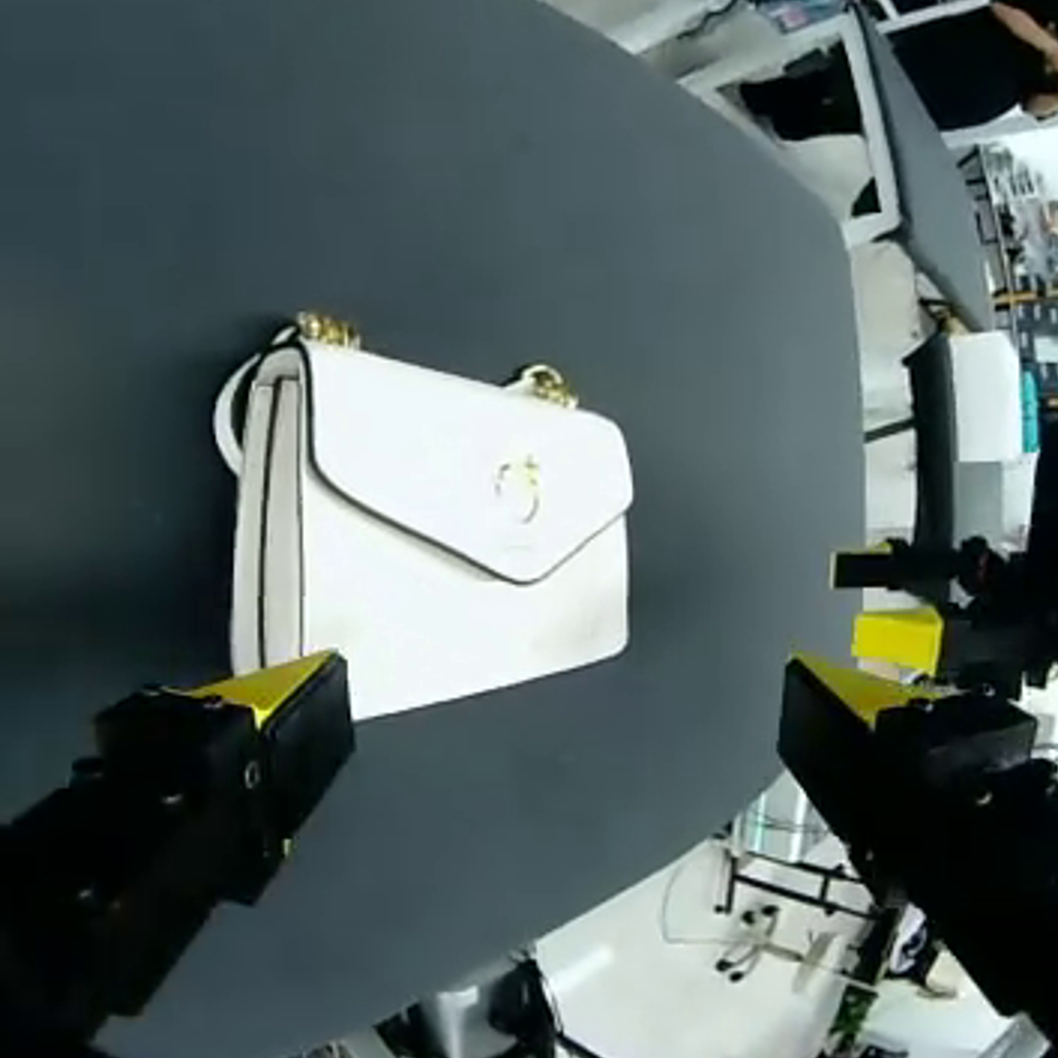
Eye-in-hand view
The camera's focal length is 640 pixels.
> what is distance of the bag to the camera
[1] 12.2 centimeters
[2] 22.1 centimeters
2
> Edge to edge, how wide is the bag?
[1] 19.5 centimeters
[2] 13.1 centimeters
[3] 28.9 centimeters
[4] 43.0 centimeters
2
